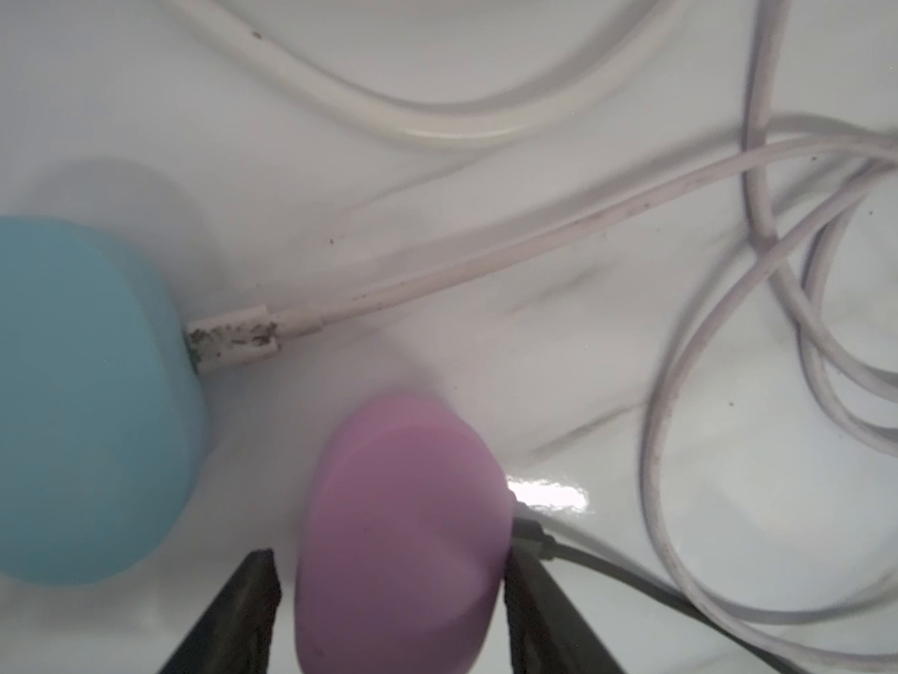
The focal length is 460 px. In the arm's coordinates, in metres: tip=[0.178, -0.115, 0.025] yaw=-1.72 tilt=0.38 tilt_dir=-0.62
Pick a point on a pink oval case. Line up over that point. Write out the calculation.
Pink oval case: pixel (402, 558)
Spot straight below the gripper: (393, 578)
Gap right in the picture ≈ 0.001 m
Gap up in the picture ≈ 0.009 m
Picture right, in the arm's axes = (cos(yaw), sin(yaw)) = (cos(-1.72), sin(-1.72)) = (-0.149, -0.989)
Picture up, in the arm's axes = (-sin(yaw), cos(yaw)) = (0.989, -0.149)
Move = gap right × picture right + gap up × picture up = 0.001 × (-0.149, -0.989) + 0.009 × (0.989, -0.149) = (0.009, -0.002) m
Goal = tip + move = (0.178, -0.115) + (0.009, -0.002) = (0.187, -0.117) m
Length of the move = √(0.009² + (-0.002)²) = 0.009 m
Lined up to begin with (within 0.02 m)? 0.009 < 0.02, so yes
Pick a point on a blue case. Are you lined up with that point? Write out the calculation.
Blue case: pixel (37, 401)
Spot straight below the gripper: (393, 578)
Gap right in the picture ≈ -0.058 m
Gap up in the picture ≈ 0.041 m
Picture right, in the arm's axes = (cos(yaw), sin(yaw)) = (cos(-1.72), sin(-1.72)) = (-0.149, -0.989)
Picture up, in the arm's axes = (-sin(yaw), cos(yaw)) = (0.989, -0.149)
Move = gap right × picture right + gap up × picture up = -0.058 × (-0.149, -0.989) + 0.041 × (0.989, -0.149) = (0.049, 0.051) m
Goal = tip + move = (0.178, -0.115) + (0.049, 0.051) = (0.227, -0.064) m
Length of the move = √(0.049² + 0.051²) = 0.071 m
Lined up (within 0.02 m)? 0.071 ≥ 0.02, so no
